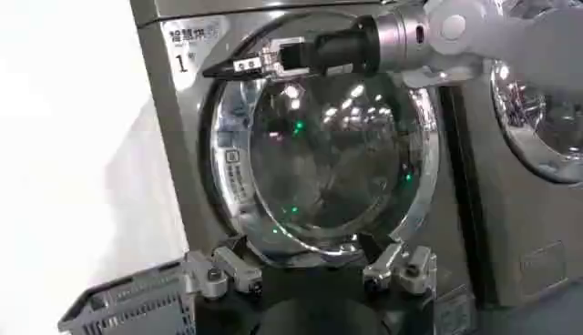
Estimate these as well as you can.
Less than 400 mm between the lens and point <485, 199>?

No

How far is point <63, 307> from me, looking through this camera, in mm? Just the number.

1018

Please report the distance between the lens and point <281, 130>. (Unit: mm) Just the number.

638

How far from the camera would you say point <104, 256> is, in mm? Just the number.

1078

